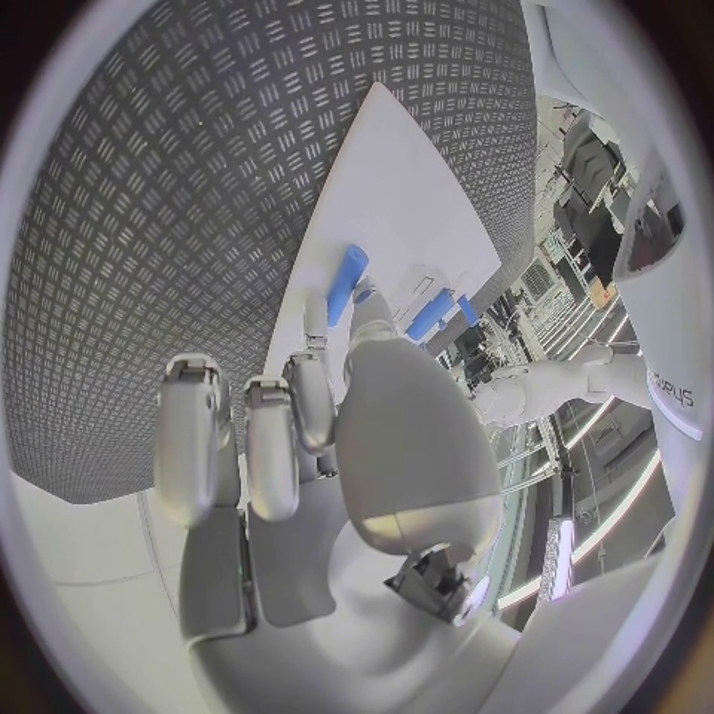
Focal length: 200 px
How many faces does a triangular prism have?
A triangular prism has five faces.

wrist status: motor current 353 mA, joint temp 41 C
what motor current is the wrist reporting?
353 mA

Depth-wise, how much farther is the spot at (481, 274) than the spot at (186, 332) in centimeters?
18

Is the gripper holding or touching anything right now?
Its thumb and a finger seem to be at a blue cylinder on the white surface.

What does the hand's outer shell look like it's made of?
It looks like smooth grey plastic or painted metal.

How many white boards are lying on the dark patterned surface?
Just one

